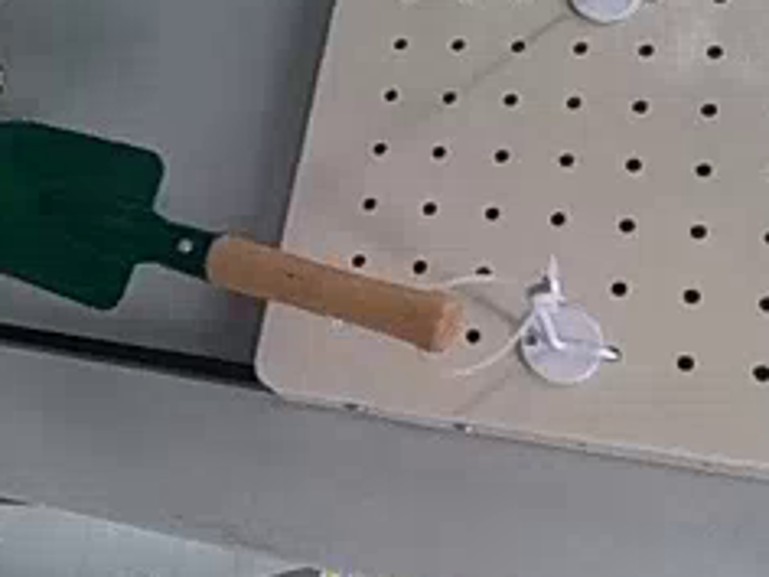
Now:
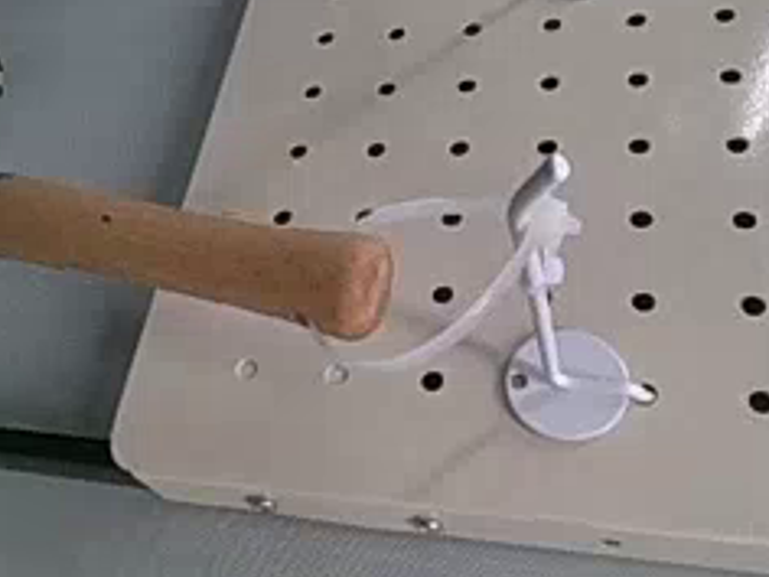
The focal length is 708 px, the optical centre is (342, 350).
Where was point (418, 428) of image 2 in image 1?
[462, 368]
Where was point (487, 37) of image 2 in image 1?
[529, 55]
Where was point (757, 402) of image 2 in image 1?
[682, 363]
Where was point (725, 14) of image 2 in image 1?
[714, 51]
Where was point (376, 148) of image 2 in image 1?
[439, 151]
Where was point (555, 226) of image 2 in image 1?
[552, 297]
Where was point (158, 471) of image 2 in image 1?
[289, 387]
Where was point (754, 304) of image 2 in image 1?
[692, 295]
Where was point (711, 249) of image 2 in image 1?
[671, 252]
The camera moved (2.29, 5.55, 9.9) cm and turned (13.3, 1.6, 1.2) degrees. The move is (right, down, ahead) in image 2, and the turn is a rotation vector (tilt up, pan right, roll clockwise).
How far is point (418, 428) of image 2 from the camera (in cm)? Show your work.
In image 1: (462, 368)
Lens distortion: small
With the camera's turn undone = (462, 368) rotated by (-13.3, -1.6, -1.2) degrees = (447, 534)
Shift in y = 534 - 428 = 106 px
Pixels from centre = 534 - 350 = 184 px
Depth = (focal length × move down - pixels from centre × move ahead) / shift = (708 × 5.55 - 184 × 9.9) / 106 = (3929.4 - 1821.6) / 106 = 2107.8 / 106 = 19.9 cm
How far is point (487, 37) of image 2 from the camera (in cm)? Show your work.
In image 1: (529, 55)
Lens distortion: small
With the camera's turn undone = (529, 55) rotated by (-13.3, -1.6, -1.2) degrees = (492, 232)
Shift in y = 232 - 37 = 195 px
Pixels from centre = 232 - 350 = -118 px
Depth = (focal length × move down - pixels from centre × move ahead) / shift = (708 × 5.55 - (-118) × 9.9) / 195 = (3929.4 - (-1168.2)) / 195 = 5097.6 / 195 = 26.1 cm
